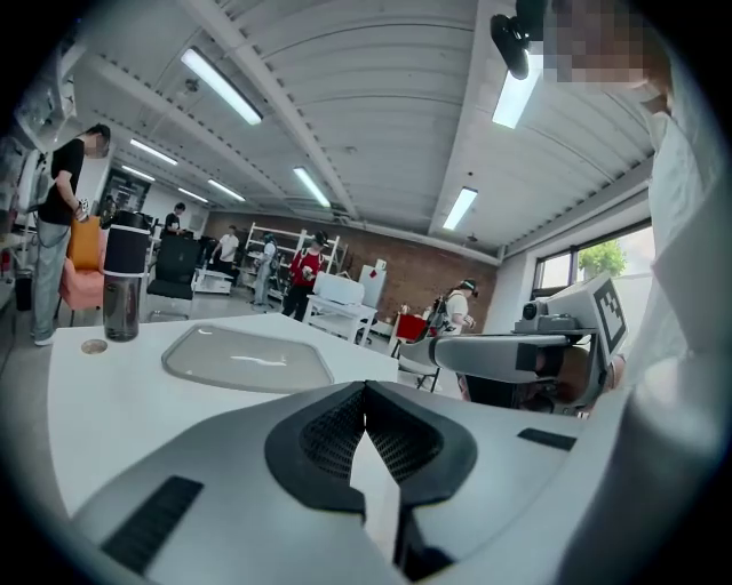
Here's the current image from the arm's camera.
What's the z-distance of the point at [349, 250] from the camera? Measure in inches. I'd estimate 174.8 inches.
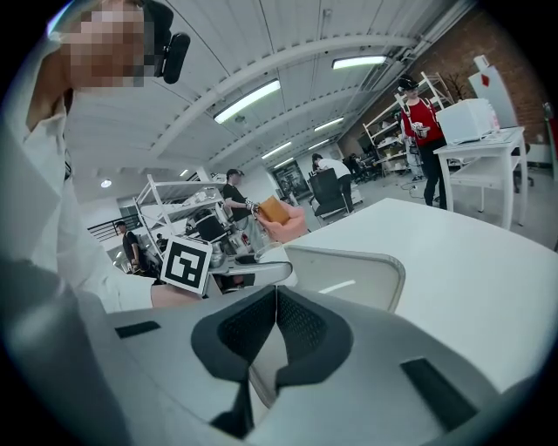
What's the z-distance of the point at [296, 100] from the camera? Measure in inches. I'd estimate 100.8 inches.
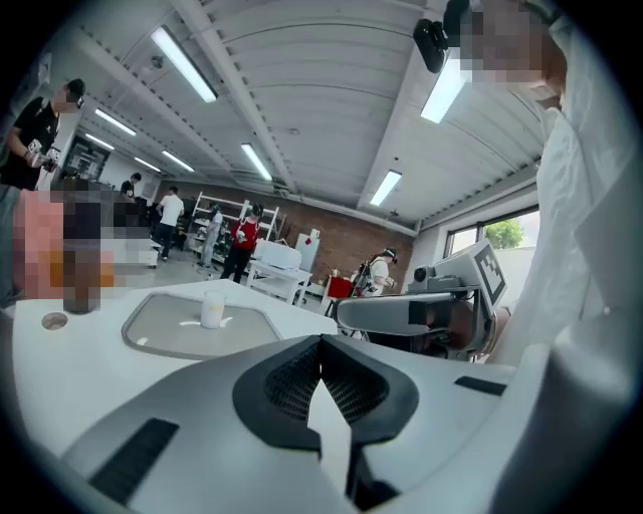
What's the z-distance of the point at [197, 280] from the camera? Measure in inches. I'd estimate 89.8 inches.
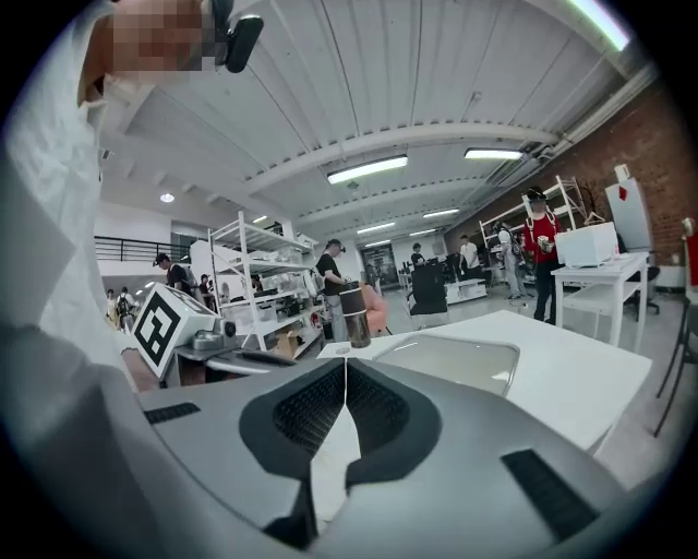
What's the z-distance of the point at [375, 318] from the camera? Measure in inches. I'd estimate 92.3 inches.
